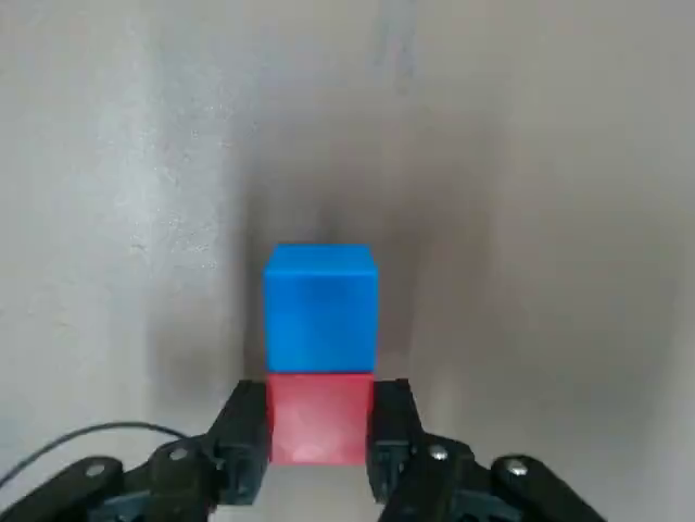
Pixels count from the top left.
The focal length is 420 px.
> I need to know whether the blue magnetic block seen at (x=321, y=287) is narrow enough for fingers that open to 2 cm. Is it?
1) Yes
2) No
2
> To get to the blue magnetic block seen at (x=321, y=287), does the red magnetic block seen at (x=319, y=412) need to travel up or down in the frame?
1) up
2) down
1
